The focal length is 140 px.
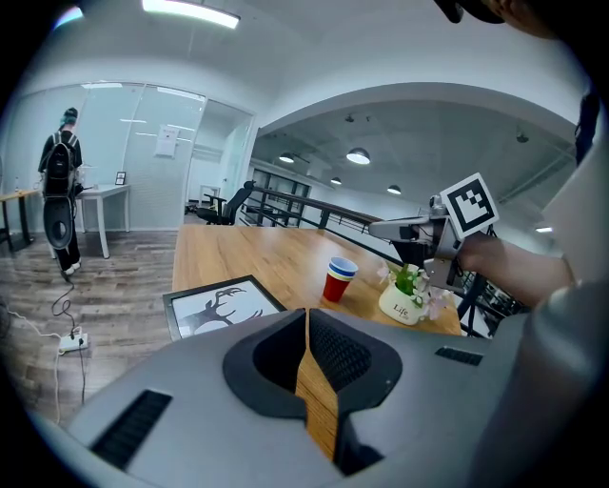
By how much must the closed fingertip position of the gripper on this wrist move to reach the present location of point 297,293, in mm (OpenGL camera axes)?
(-27, -81, -247)

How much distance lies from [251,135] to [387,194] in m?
4.758

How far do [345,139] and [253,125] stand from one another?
107.95 inches

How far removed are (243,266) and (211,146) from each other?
4.665 m

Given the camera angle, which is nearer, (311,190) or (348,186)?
(348,186)

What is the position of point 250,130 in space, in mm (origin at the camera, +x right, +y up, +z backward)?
(-1055, 2163, -2294)

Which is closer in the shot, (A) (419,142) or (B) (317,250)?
(B) (317,250)

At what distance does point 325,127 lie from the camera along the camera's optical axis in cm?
339.4

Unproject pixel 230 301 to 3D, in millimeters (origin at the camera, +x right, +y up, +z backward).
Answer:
(-149, -122, -257)

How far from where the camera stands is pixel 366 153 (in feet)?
8.554

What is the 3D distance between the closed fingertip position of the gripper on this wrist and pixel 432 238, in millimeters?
189

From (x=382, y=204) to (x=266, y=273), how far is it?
5.642 m

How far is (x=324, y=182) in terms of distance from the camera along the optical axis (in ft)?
19.285

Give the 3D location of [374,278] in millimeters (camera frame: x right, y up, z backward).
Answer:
(289, -157, -554)

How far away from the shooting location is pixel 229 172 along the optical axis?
293.6cm

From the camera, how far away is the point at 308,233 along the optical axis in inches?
37.34

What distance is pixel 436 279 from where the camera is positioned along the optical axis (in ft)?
0.556

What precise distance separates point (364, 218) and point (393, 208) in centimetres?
465.8

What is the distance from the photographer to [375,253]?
102.6cm

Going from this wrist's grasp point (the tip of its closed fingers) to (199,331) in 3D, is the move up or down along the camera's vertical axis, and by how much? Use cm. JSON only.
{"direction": "down", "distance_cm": 9.0}

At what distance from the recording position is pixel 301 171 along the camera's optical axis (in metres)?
5.749

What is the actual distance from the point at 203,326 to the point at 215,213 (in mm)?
2337

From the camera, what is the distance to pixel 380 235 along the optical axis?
0.665 feet

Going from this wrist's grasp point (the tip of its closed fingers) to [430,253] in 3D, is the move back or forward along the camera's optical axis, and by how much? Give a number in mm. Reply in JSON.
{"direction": "forward", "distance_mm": 66}

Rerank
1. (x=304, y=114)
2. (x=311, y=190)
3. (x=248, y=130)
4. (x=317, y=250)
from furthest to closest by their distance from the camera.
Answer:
1. (x=311, y=190)
2. (x=248, y=130)
3. (x=304, y=114)
4. (x=317, y=250)

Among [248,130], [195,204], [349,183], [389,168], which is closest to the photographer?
[248,130]

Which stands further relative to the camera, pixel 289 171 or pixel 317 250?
pixel 289 171
